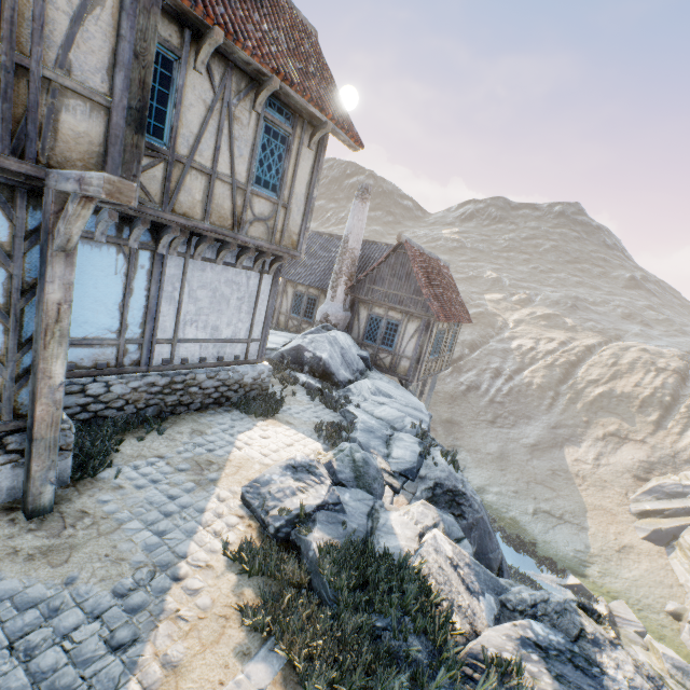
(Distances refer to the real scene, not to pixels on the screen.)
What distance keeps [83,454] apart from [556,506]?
2982 cm

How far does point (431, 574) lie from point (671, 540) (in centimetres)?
2846

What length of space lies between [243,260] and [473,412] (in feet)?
109

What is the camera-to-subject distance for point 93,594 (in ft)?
11.8

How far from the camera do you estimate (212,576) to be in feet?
13.5

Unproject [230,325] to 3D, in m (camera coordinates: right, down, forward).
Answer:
(-2.77, -0.48, 8.34)

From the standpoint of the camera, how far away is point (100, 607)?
3.49 meters

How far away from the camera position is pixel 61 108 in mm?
3654

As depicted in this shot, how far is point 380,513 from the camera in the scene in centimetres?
563

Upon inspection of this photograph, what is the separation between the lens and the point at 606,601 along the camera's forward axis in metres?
18.2

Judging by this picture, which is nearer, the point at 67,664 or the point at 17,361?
the point at 67,664

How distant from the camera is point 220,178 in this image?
6426 millimetres

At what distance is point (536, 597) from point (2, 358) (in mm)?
7283

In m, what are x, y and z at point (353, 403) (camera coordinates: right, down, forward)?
(0.25, 1.80, 10.55)

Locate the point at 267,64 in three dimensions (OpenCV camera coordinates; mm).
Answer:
(-1356, -4942, 6070)

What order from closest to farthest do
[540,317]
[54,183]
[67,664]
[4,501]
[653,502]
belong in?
[67,664] → [54,183] → [4,501] → [653,502] → [540,317]

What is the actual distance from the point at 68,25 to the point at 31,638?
5.91m

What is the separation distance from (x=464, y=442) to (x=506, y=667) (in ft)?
99.7

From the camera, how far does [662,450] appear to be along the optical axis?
30094 mm

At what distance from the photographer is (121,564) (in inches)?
157

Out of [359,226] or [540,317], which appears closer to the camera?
[359,226]

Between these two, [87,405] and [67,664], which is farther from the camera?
[87,405]

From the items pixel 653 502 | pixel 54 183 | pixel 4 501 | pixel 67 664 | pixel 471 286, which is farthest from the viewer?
pixel 471 286
